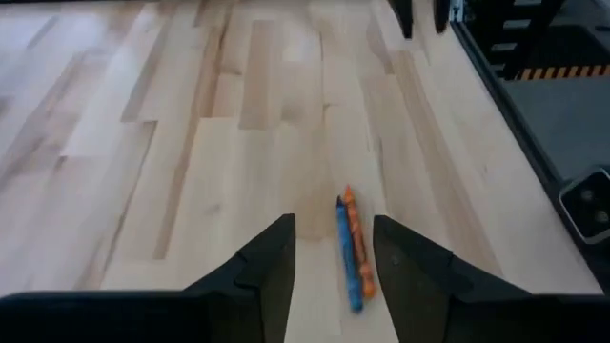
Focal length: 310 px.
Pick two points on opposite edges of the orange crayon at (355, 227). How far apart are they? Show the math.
Physical size ≈ 9.1 cm
Endpoints: (347, 186), (370, 297)
Size in the image = √((370 − 347)² + (297 − 186)²) = 113 px
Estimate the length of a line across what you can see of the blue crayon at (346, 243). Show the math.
Physical size ≈ 9.1 cm
Endpoints: (339, 196), (358, 312)
Size in the image = √((358 − 339)² + (312 − 196)²) = 118 px
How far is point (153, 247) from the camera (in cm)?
24.3
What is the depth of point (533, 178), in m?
0.272
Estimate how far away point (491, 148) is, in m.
0.293
